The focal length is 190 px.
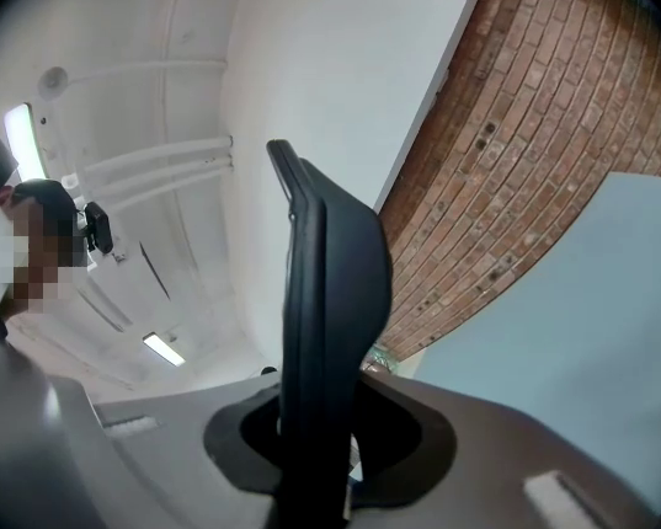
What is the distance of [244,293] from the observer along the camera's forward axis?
8.418 ft

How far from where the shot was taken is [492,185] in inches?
20.99

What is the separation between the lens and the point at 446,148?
1.949 feet

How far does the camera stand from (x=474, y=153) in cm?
53.5

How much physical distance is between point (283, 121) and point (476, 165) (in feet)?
3.10

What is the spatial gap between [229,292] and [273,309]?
1.38 metres

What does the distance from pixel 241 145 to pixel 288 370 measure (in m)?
1.62

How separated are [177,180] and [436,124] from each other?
166.5 cm

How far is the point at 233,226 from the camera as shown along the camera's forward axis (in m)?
1.89

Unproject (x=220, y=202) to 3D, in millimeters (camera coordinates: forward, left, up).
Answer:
(1890, 1215, 707)

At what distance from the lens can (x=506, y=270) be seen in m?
0.59

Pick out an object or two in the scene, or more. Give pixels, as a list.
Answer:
- blue table (598, 338)
- calculator (328, 326)

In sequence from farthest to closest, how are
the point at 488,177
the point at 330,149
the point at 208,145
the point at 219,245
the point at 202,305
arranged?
the point at 202,305
the point at 219,245
the point at 208,145
the point at 330,149
the point at 488,177

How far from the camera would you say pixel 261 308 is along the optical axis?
7.497 feet

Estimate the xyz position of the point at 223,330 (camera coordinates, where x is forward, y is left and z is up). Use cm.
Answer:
(338.2, 219.2, -131.4)

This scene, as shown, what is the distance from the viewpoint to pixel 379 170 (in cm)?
68.1

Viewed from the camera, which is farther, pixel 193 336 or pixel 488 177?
pixel 193 336

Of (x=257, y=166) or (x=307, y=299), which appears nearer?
(x=307, y=299)
